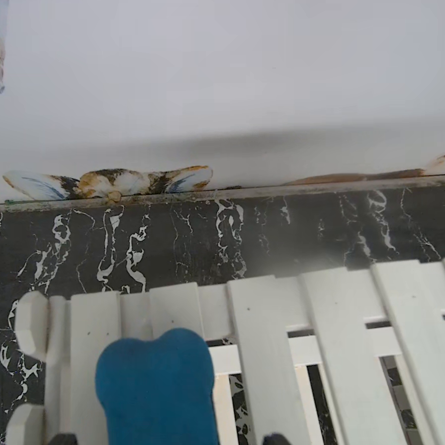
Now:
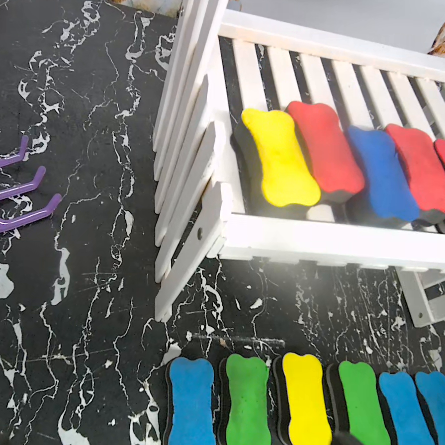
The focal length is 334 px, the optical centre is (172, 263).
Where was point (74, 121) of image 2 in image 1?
hidden
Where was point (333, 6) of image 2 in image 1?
[314, 149]
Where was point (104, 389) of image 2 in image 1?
out of view
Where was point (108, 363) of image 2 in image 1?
out of view
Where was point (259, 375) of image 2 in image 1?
out of view
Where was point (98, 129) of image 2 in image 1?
hidden
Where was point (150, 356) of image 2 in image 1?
out of view
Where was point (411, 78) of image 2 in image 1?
[385, 354]
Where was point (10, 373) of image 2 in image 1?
out of view
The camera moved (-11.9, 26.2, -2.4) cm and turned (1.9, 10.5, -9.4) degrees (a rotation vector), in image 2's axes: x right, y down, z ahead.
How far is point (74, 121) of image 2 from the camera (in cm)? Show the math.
Same point in image 1: hidden, so can't triangulate
Depth by eye ≈ 37.5 cm
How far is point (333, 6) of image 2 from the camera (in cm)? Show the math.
Same point in image 1: (314, 149)
Lens distortion: small, but non-square pixels can throw off triangulation
Depth by eye ≈ 50.1 cm
